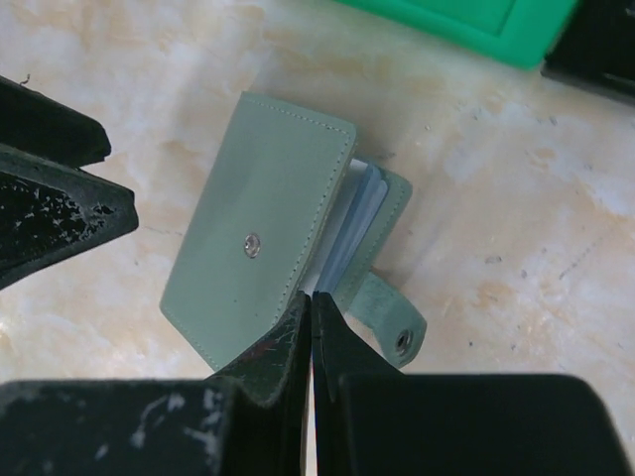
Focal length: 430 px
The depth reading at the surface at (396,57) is 174mm.
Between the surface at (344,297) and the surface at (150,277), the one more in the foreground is the surface at (344,297).
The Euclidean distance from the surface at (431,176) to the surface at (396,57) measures 51mm.
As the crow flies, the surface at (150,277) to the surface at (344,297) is 110mm.
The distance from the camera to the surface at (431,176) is 175mm.
